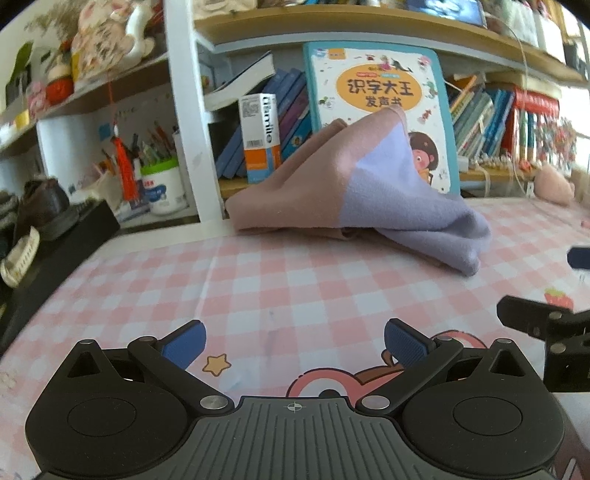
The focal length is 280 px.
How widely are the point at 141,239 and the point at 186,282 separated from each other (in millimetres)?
197

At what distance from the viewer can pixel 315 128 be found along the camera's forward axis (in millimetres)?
385

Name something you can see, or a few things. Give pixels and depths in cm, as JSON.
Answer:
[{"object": "checked worktop", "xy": [258, 288], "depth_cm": 25.2}]

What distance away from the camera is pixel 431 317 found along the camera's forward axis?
0.190 metres

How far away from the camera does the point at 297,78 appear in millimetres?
407

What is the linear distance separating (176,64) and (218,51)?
0.153 m

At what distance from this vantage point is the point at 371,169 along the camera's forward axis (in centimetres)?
28.7

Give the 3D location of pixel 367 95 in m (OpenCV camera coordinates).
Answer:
(0.112, -0.251, 0.371)

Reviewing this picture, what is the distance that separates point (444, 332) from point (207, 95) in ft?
1.445

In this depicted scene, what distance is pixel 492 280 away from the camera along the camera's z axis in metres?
0.215

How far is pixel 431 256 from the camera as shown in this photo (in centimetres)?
24.6

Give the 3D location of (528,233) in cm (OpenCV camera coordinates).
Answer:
(32.4, -2.9, 28.2)

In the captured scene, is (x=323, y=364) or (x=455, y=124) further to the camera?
(x=455, y=124)

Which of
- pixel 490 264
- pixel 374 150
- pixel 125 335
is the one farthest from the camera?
pixel 374 150

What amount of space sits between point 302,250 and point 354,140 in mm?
140

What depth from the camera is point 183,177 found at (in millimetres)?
461

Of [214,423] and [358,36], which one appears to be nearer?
[214,423]

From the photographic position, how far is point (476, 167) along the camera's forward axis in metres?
0.430
